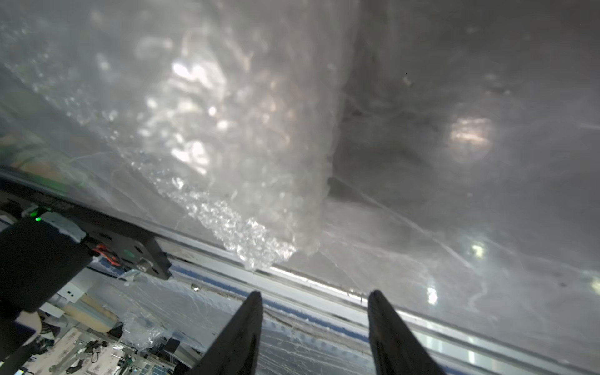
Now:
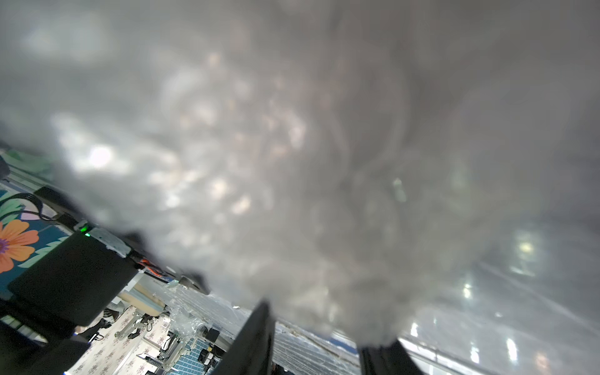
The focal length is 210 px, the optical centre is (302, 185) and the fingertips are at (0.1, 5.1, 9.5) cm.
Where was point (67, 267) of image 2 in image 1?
[17, 253]
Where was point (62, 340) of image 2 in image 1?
[5, 319]
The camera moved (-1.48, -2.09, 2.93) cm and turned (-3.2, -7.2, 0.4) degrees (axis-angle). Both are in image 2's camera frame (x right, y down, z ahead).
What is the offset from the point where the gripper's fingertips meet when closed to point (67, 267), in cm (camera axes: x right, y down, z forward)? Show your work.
Same point in image 1: (17, 253)
Lens distortion: small
Corrected for the turn = (17, 253) rotated by (3.2, 7.2, -0.4) degrees = (85, 233)
Shift in y = 233 − 267 = -34 px
Pixels from centre = 233 − 185 = 48 px
Depth = (focal length × move down − pixels from centre × move ahead) / shift = (210 × (-2.09) − 48 × 2.93) / (-34) = (-438.9 − 140.64) / (-34) = -579.54 / (-34) = 17.0 cm
Right of the camera ≈ -19.1 cm
Down from the camera ≈ 6.2 cm
From the fingertips = (right, down, depth) − fingertips = (-19.1, 6.2, 17.0) − (0.1, 5.1, 9.5) = (-19.2, 1.1, 7.5) cm
Between the fingers? no
